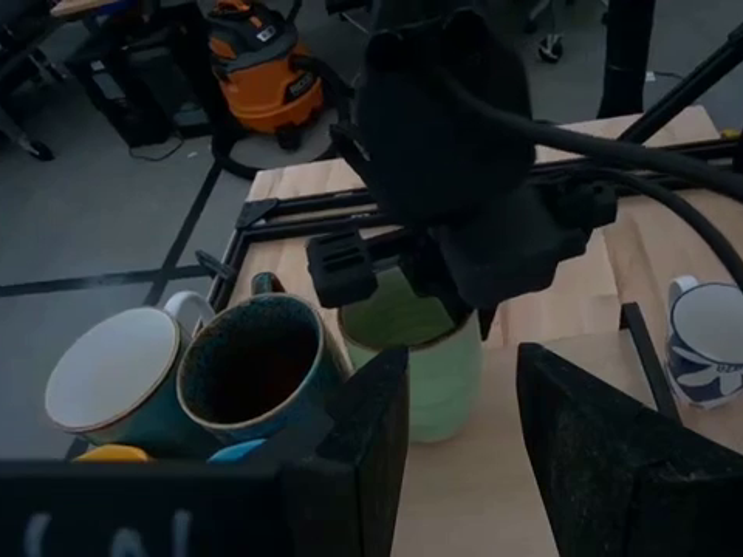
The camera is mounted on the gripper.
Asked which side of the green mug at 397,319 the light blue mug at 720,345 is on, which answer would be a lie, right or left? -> left
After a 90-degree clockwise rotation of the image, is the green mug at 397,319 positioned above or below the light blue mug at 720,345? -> above
